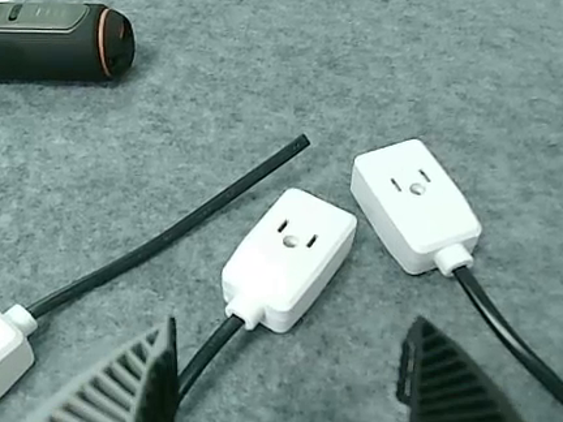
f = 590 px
As far as I can tell, the point at x=432, y=65 is 29.7 centimetres from the camera.
Between the point at x=521, y=9 and the point at x=278, y=182, the more distant from the lens is the point at x=521, y=9.
The estimated depth of the point at x=510, y=166 from the camera is 25.5 centimetres.
For the point at x=532, y=347 versus the point at x=99, y=13, the deeper object is the point at x=99, y=13.
Seen from the camera, the point at x=235, y=132 lies at a depth of 26.8 centimetres.
